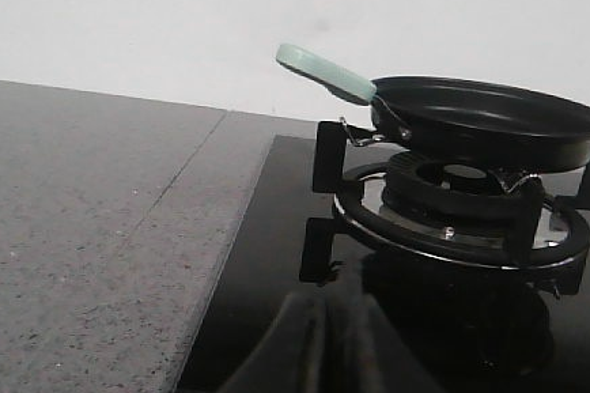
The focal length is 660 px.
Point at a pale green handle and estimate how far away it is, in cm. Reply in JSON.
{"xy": [350, 86], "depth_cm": 37.0}
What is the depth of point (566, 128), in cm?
46.8
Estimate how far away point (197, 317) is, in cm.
31.3
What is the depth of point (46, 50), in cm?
70.9
